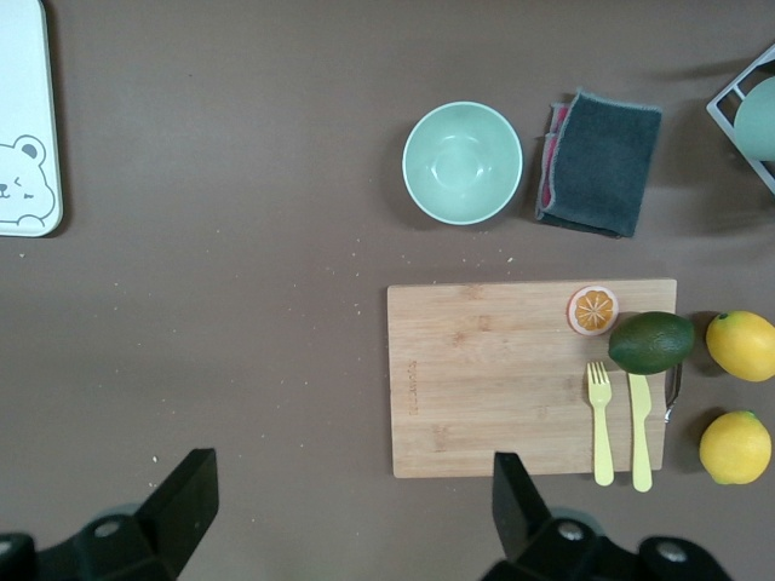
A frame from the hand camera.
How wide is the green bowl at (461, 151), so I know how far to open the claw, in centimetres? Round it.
Maybe 12 cm.
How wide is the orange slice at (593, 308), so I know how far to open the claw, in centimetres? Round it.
Maybe 6 cm.
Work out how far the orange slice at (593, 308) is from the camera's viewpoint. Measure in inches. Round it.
That's 21 in.
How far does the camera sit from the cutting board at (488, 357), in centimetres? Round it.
I'd say 54 cm.
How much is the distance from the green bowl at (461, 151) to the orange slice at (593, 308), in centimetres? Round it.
I'd say 23 cm.
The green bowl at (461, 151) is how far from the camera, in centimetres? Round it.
I'd say 50 cm.
